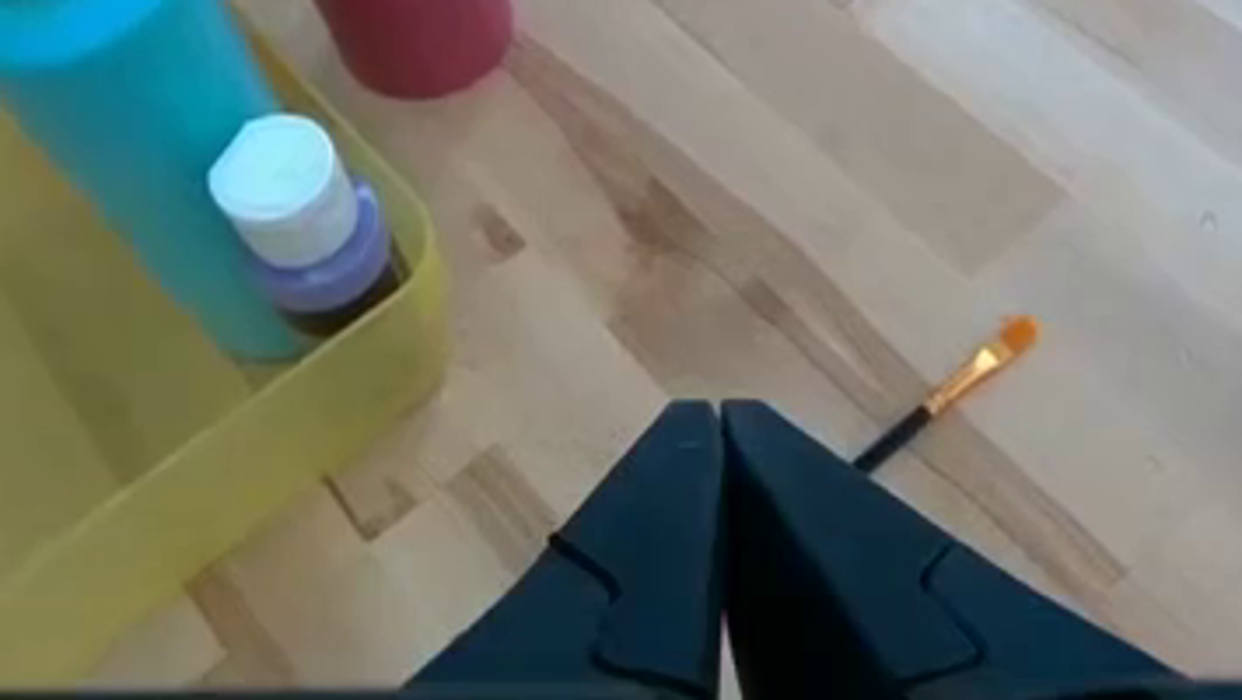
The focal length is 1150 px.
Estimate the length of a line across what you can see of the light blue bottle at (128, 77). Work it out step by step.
Real span: about 4.7 cm
Edge pixels: (46, 145), (221, 1)
Apparent span = sqrt((221 - 46)^2 + (145 - 1)^2) = 227 px
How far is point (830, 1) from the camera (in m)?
0.378
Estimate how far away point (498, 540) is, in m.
0.298
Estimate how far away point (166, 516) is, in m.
0.261
